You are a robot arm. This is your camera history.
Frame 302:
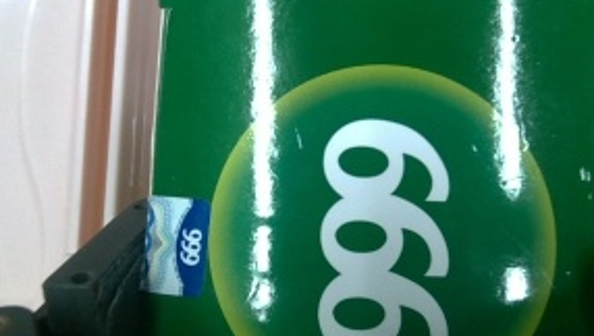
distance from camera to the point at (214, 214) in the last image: 2.9 in.
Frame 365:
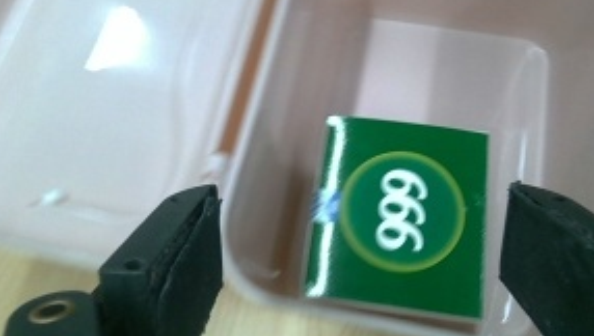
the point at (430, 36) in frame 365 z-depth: 14.8 in.
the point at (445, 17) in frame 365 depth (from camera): 14.6 in.
